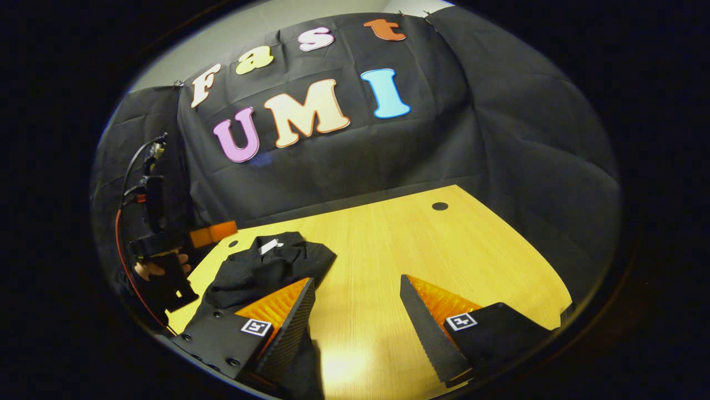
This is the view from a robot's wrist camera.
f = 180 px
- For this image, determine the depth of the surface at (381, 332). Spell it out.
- Twenty-three centimetres.
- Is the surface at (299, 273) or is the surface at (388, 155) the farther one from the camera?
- The surface at (388, 155).
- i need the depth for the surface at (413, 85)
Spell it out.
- Fifty-nine centimetres.
